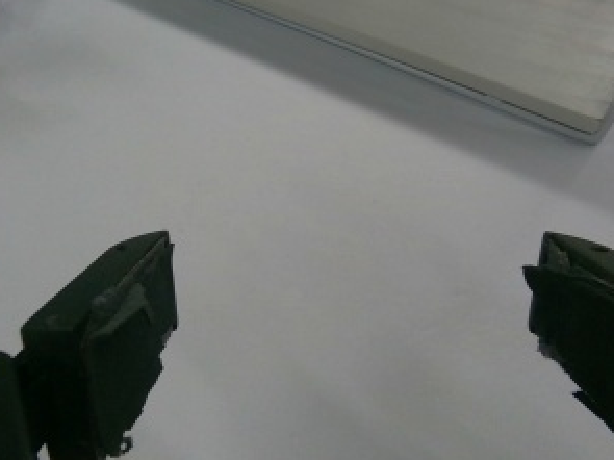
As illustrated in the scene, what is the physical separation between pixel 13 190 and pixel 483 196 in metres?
0.241

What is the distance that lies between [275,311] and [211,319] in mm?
27

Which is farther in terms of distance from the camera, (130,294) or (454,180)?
(454,180)

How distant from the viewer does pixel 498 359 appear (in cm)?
17.5

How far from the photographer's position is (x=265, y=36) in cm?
31.5

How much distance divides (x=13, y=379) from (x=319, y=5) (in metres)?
0.317

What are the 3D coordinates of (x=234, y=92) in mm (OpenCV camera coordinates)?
(-45, -85, 279)

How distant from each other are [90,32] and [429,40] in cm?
23.9

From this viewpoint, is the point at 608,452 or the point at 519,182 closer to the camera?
the point at 608,452

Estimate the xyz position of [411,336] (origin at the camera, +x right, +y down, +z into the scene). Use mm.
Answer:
(42, 43, 182)

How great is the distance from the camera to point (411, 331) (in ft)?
0.601

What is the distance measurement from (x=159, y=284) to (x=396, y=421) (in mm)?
115

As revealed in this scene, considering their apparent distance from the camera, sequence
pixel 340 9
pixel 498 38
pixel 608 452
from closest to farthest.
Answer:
1. pixel 608 452
2. pixel 498 38
3. pixel 340 9

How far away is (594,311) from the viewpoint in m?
0.076

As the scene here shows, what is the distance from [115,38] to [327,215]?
220mm

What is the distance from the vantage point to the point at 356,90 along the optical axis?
275 millimetres

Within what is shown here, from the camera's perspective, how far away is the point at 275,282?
7.85 inches

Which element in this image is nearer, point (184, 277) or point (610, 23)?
point (184, 277)

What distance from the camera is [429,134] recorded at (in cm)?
25.0

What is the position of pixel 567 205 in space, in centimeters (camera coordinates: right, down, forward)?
(12.7, -1.2, 21.7)

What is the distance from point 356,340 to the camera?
0.182 meters

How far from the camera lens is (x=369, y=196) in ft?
0.741

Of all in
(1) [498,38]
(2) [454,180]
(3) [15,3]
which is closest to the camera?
(2) [454,180]
